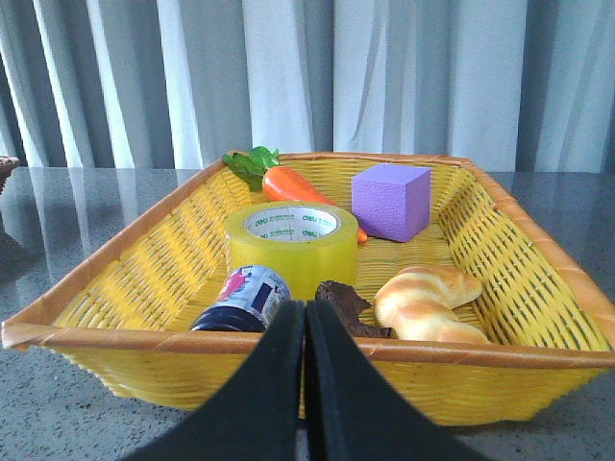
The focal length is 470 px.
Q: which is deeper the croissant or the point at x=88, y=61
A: The point at x=88, y=61, it's more distant.
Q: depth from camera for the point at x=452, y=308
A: Looks like 342 millimeters.
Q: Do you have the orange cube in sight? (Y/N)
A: N
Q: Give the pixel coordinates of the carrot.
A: x=299, y=185
